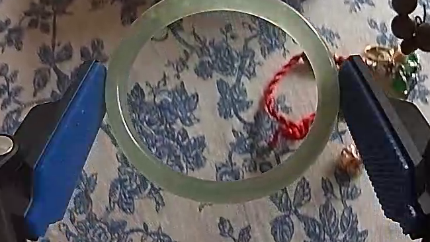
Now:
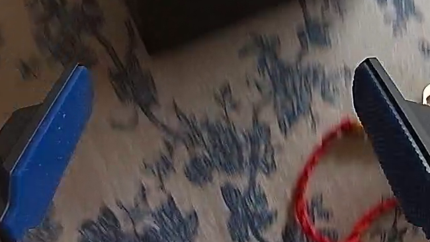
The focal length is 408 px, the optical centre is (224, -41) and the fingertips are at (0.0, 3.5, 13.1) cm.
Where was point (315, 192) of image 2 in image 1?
[280, 93]
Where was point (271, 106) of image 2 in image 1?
[257, 40]
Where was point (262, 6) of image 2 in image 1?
out of view
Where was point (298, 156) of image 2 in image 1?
[271, 70]
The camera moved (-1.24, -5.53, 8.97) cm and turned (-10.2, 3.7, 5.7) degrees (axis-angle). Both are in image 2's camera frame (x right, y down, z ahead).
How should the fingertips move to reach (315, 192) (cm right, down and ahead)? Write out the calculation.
Match in image 1: (280, 93)
Lens distortion: too large to triangulate
Depth by eye ≈ 13.1 cm
Right of the camera ≈ 3.4 cm
Down from the camera ≈ 8.7 cm
Offset = (right, down, depth) - fingertips = (3.4, 8.7, 13.1) - (0.0, 3.5, 13.1) = (3.4, 5.2, 0.0) cm
Would closing now pinch that exact spot? no
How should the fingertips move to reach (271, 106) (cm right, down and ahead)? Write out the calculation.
Match in image 1: (257, 40)
Lens distortion: small
Corrected for the turn = (257, 40) rotated by (10.2, -3.7, -5.7) degrees = (234, -36)
Disparity in y = -36 - 106 = -142 px
Pixels from centre = -36 - (-41) = 5 px
Depth = (focal length × move down - pixels from centre × move ahead) / disparity = (408 × (-5.53) - 5 × 8.97) / (-142) = (-2256.24 - 44.85) / (-142) = -2301.09 / (-142) = 16.2 cm
Right of the camera ≈ 2.0 cm
Down from the camera ≈ 6.2 cm
Offset = (right, down, depth) - fingertips = (2.0, 6.2, 16.2) - (0.0, 3.5, 13.1) = (2.0, 2.7, 3.1) cm
Would closing now pinch that exact spot? no
